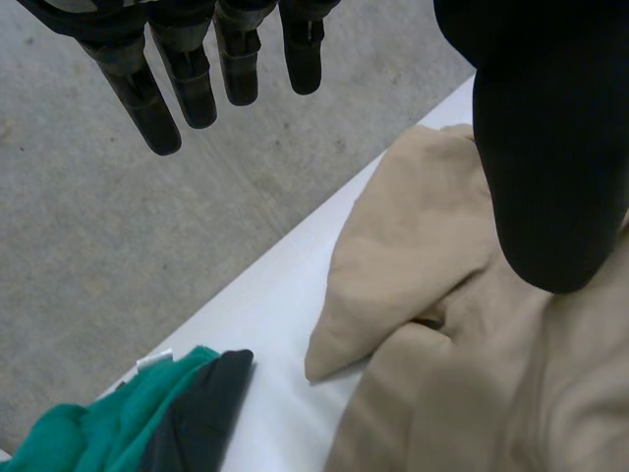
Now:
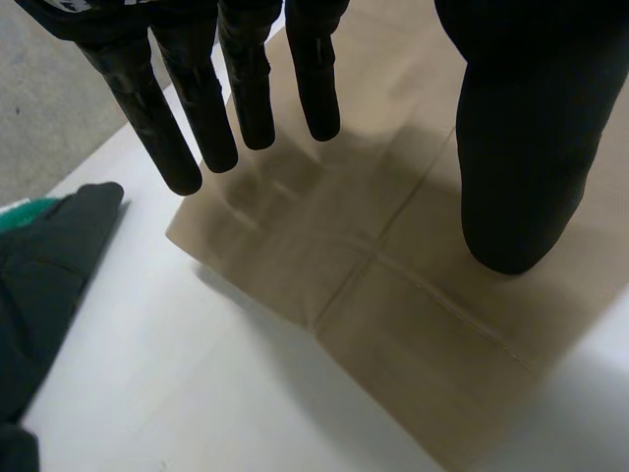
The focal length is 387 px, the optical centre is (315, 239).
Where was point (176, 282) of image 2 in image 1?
[306, 457]
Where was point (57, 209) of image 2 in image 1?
[209, 375]
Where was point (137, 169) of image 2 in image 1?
[258, 330]
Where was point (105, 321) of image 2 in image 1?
out of view
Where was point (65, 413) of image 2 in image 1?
out of view
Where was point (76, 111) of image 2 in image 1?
[204, 266]
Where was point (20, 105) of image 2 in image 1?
[167, 263]
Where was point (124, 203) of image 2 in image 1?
[252, 366]
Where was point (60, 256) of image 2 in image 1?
[213, 419]
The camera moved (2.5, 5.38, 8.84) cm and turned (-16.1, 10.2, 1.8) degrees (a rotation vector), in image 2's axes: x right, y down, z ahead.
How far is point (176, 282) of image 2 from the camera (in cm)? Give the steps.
In image 1: (306, 457)
Lens distortion: small
With the camera's turn undone = (306, 457) rotated by (16.1, -10.2, -1.8) degrees = (245, 334)
Disparity in x = 245 − 176 = 69 px
Pixels from centre = 245 − 315 = -70 px
Depth = (focal length × move right − pixels from centre × move ahead) ÷ disparity = (387 × 2.5 − (-70) × 8.84) ÷ 69 = (967.5 − (-618.8)) ÷ 69 = 1586.3 ÷ 69 = 23.0 cm
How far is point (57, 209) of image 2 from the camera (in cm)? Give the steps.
In image 1: (209, 375)
Lens distortion: small
With the camera's turn undone = (209, 375) rotated by (16.1, -10.2, -1.8) degrees = (142, 270)
Disparity in x = 142 − 57 = 85 px
Pixels from centre = 142 − 315 = -173 px
Depth = (focal length × move right − pixels from centre × move ahead) ÷ disparity = (387 × 2.5 − (-173) × 8.84) ÷ 85 = (967.5 − (-1529.32)) ÷ 85 = 2496.82 ÷ 85 = 29.4 cm
